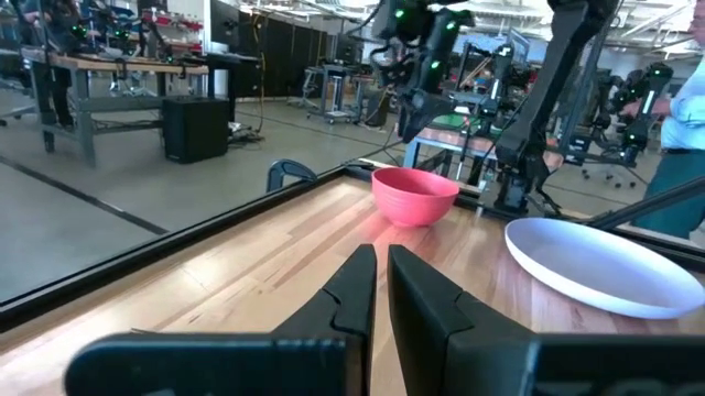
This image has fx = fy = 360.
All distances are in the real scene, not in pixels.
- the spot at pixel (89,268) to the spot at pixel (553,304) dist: 20.9in.
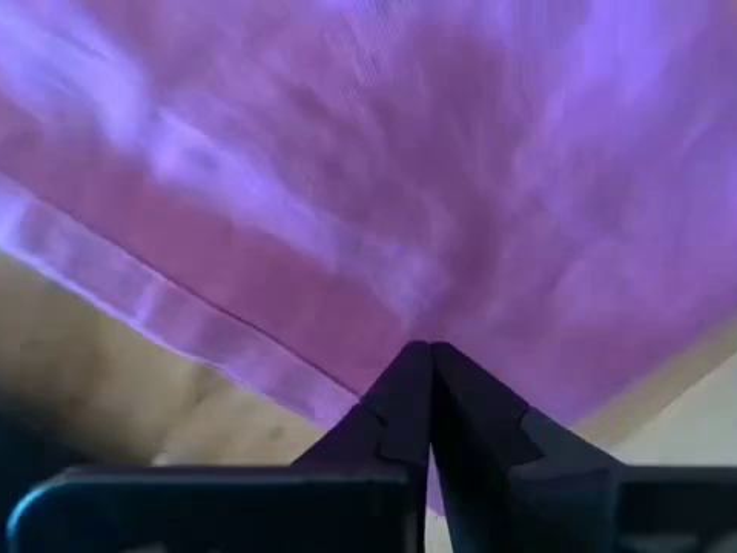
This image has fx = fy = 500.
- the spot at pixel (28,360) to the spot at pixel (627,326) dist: 6.0in.
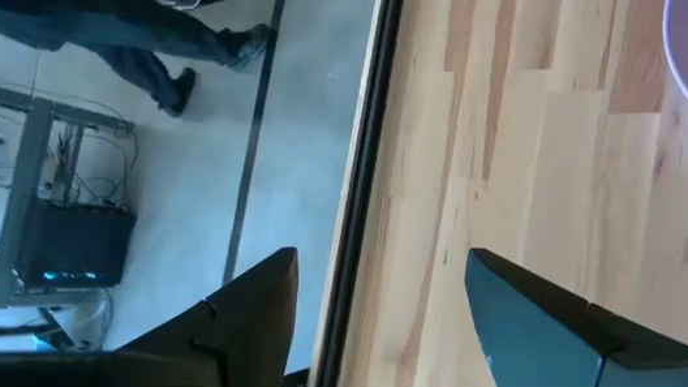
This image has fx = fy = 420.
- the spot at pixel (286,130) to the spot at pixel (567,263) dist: 59.3in.
